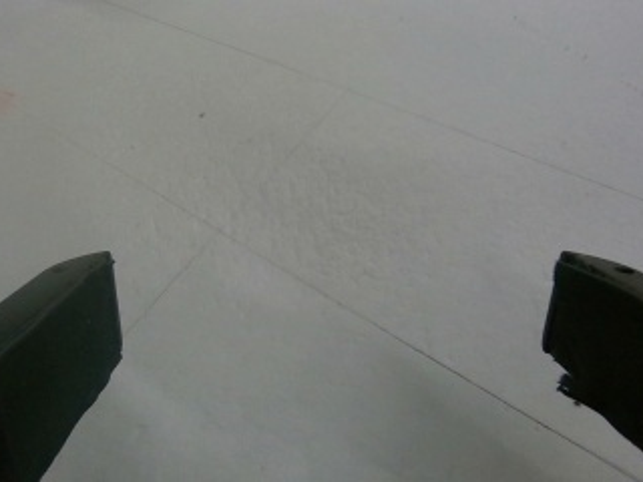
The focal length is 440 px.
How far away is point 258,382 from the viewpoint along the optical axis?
0.444ft

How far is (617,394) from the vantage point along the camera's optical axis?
0.265 ft

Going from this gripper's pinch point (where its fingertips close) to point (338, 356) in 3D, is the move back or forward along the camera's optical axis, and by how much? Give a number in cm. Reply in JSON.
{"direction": "forward", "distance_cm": 2.6}

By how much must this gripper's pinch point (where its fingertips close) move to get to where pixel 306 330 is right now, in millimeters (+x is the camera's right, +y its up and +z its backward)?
(-6, -23, -31)

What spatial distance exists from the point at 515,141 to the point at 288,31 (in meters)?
0.13

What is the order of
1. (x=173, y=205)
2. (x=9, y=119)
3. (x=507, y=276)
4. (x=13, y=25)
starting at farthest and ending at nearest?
(x=13, y=25)
(x=9, y=119)
(x=173, y=205)
(x=507, y=276)

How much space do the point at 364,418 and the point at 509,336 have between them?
0.05 metres

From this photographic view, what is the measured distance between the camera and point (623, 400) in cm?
8.0

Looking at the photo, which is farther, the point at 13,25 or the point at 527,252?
the point at 13,25

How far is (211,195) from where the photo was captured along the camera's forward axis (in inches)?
6.88

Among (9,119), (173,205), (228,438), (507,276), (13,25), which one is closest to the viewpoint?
(228,438)

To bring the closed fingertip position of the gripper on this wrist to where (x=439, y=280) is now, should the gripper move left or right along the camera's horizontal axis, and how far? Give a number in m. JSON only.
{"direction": "right", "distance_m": 0.039}

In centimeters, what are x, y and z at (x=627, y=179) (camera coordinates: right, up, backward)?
(11.4, 2.3, -17.0)

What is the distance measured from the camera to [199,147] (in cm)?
18.9

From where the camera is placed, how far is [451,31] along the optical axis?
0.22 metres

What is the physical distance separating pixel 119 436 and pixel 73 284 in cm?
7.8

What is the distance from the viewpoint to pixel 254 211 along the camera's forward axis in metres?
0.17

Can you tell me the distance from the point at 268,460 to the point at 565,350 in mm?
83

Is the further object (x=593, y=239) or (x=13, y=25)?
(x=13, y=25)

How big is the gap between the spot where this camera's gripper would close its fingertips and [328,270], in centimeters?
4.2

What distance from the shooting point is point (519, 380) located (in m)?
0.13

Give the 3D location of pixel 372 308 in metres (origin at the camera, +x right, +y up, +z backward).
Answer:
(0.017, -0.022, -0.147)

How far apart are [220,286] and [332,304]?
0.133ft

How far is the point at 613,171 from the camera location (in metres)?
0.17

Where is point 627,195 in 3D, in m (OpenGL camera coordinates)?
(0.111, 0.016, -0.166)

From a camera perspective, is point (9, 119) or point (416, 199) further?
point (9, 119)

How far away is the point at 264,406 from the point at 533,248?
0.10 m
